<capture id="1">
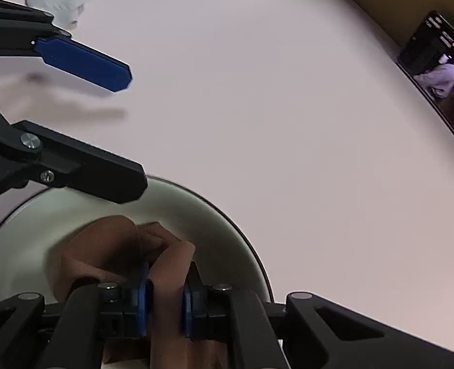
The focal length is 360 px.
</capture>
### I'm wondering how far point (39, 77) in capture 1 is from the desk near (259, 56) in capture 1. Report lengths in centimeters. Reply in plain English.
It comes to 17.7 centimeters.

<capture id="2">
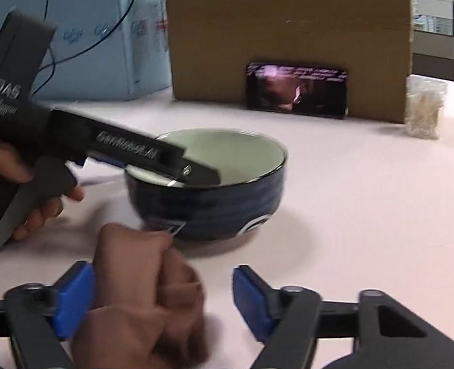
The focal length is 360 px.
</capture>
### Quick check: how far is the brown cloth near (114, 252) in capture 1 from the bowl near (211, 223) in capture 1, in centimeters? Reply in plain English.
roughly 3.9 centimeters

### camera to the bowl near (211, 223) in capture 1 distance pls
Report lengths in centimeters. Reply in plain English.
The camera is 13.8 centimeters from the bowl near (211, 223) in capture 1.

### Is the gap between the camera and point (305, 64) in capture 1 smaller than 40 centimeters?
yes

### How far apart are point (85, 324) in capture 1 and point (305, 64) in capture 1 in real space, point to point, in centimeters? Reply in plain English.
Just about 29.0 centimeters.

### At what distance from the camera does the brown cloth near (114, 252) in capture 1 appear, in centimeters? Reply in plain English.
About 13.4 centimeters from the camera.

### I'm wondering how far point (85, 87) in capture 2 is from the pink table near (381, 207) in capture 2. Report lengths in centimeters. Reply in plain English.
Looks like 64.7 centimeters.

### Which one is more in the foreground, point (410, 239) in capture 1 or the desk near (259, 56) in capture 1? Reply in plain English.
Closer: point (410, 239) in capture 1

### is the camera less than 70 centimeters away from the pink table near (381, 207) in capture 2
yes

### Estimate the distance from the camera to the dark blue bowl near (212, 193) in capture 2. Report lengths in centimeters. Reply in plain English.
Estimated at 21.4 centimeters.

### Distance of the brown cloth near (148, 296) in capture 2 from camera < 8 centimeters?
no

